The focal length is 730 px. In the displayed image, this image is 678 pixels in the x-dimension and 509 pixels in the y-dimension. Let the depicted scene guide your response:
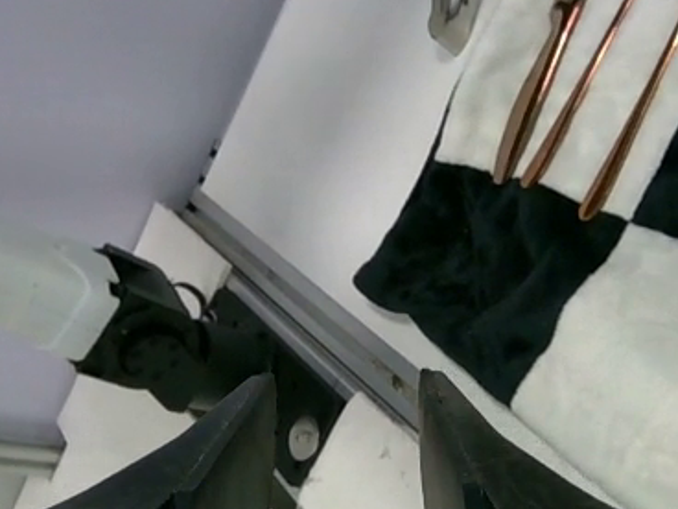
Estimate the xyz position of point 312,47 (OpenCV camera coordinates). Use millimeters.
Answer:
(-22, -177, 637)

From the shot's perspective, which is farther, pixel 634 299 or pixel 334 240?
pixel 334 240

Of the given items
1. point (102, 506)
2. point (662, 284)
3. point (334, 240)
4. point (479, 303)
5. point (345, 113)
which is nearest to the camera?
point (102, 506)

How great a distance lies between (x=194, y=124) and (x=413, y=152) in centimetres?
33.4

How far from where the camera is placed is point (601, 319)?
33.9 centimetres

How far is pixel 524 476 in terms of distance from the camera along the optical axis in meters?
0.087

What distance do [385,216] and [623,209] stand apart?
182mm

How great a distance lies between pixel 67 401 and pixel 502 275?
58.8cm

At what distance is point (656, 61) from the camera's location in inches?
14.27

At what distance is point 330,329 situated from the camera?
0.516 m

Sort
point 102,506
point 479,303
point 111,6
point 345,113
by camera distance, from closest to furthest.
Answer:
point 102,506
point 479,303
point 345,113
point 111,6

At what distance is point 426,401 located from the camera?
12.4 cm

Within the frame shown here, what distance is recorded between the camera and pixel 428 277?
0.431 metres

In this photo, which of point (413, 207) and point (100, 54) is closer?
point (413, 207)

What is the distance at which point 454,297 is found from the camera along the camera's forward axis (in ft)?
1.352

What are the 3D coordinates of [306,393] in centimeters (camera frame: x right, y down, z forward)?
(-2.2, 9.8, 50.9)

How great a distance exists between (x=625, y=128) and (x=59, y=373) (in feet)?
2.112

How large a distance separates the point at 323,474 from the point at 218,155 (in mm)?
358

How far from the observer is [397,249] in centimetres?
44.8

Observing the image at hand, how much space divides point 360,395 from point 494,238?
13.9 centimetres

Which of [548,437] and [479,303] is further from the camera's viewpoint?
[479,303]

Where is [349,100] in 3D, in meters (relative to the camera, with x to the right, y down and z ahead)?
(0.008, -0.119, 0.573)

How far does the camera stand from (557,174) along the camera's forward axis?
1.279 ft
